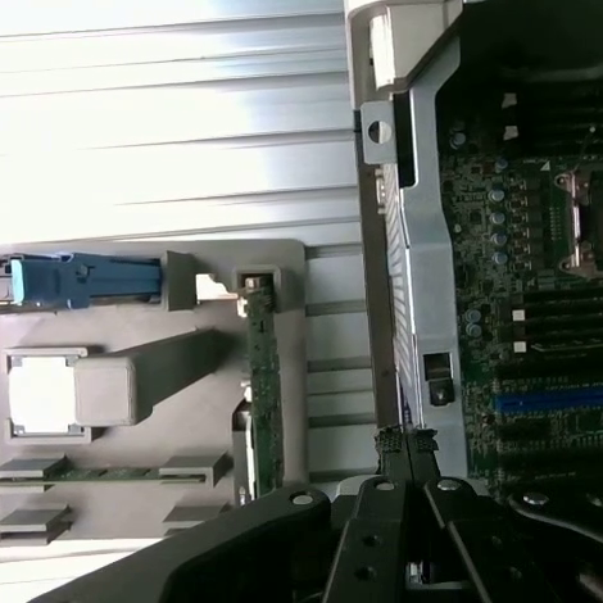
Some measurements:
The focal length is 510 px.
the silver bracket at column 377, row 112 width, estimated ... 13 mm
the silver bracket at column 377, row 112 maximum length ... 24 mm
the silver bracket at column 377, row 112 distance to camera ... 198 mm
